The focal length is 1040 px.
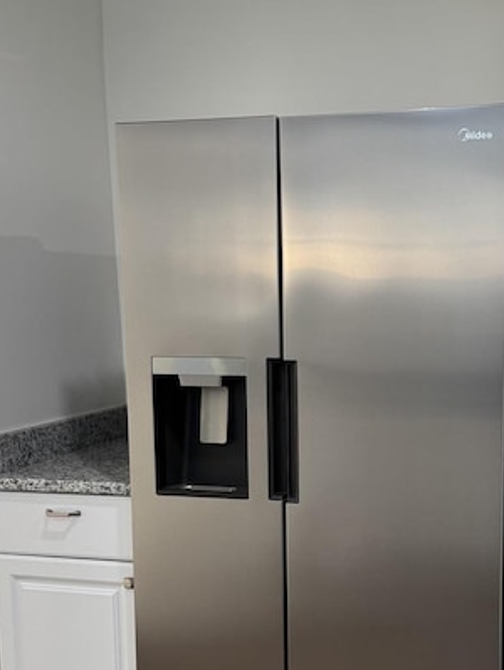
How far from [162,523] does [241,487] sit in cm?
22

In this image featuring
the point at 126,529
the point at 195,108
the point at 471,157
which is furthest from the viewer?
the point at 195,108

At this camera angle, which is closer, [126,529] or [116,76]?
[126,529]

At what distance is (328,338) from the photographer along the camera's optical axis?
2.33m

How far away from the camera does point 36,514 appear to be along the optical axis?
282 cm

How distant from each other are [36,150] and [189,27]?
67 centimetres

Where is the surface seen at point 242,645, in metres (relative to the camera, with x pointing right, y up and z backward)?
(-0.02, -0.75, -2.45)

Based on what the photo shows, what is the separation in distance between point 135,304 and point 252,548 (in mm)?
639

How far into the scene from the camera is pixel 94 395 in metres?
3.39

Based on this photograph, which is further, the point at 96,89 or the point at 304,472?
the point at 96,89

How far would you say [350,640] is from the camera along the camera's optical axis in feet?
7.67

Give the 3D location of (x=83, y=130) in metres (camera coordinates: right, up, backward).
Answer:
(-0.52, 0.63, -3.42)

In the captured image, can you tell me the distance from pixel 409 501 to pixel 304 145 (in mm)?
818

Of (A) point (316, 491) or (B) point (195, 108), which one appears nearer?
(A) point (316, 491)

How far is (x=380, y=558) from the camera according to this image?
2306 mm

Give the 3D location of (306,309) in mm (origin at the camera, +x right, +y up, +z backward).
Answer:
(124, 54, -2351)

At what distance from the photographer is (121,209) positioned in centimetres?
251

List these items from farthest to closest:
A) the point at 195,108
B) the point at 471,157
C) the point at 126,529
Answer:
1. the point at 195,108
2. the point at 126,529
3. the point at 471,157

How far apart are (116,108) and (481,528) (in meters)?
1.99

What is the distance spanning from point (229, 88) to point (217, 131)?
1.05 meters

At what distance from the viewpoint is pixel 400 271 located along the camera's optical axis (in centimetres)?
227

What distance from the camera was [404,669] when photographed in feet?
7.53

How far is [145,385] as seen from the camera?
2513mm
